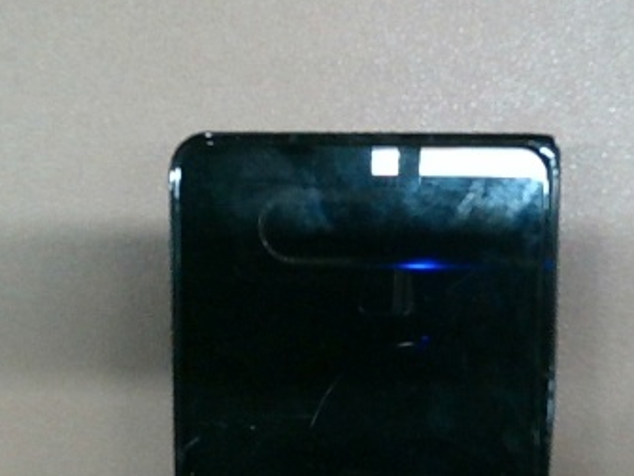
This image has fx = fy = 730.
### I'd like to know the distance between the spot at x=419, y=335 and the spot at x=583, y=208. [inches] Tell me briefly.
Close to 1.6 in.

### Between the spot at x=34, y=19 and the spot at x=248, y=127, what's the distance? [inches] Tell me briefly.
I get 1.9 in.

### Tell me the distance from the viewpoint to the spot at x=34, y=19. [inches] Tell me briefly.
Maybe 6.1 in.

